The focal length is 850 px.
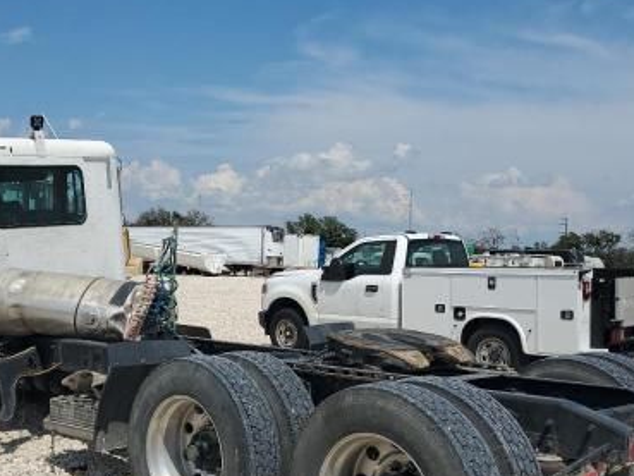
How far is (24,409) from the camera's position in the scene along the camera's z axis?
7929 mm

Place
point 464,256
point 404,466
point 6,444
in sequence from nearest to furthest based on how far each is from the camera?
point 404,466, point 6,444, point 464,256

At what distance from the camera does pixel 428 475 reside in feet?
11.0

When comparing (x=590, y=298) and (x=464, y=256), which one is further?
(x=464, y=256)

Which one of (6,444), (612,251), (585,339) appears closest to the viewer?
(6,444)

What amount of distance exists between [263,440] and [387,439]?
0.87 m

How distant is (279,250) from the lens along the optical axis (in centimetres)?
4662

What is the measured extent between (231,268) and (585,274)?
3687 centimetres

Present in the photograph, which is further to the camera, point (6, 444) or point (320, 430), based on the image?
point (6, 444)

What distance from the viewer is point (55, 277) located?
275 inches

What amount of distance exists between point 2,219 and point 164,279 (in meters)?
1.91

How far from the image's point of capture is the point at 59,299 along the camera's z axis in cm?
671

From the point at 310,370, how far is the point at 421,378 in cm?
103

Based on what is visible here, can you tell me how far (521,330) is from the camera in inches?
391

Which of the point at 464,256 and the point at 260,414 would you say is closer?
the point at 260,414

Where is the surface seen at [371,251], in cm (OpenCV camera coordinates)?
(76, 20, 1193)

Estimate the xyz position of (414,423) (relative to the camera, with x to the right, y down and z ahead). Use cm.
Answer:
(40, 76, 345)

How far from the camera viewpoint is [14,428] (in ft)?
24.2

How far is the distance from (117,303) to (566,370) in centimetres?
333

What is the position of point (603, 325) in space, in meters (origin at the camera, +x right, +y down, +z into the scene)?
(3.19, 0.99, 9.64)

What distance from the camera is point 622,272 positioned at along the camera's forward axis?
9912 mm

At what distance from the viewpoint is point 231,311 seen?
20463mm

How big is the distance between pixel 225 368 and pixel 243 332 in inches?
447
